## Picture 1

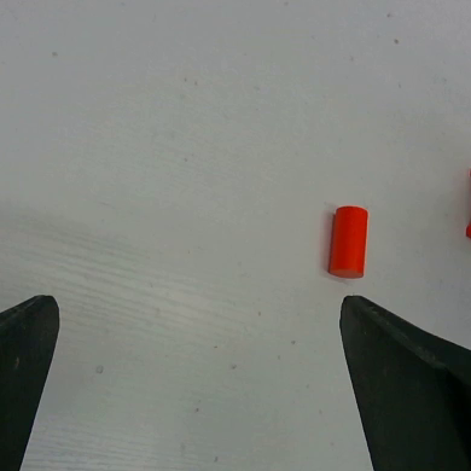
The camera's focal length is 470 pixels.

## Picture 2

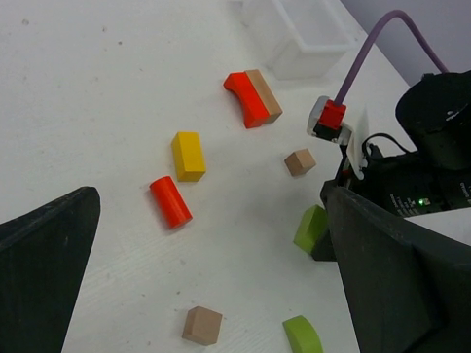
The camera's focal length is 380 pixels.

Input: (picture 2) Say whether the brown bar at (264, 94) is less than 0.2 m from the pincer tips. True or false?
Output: False.
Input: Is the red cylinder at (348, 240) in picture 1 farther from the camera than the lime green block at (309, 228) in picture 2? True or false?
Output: False.
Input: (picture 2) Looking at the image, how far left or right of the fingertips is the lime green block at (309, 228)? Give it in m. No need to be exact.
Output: 0.10 to the right
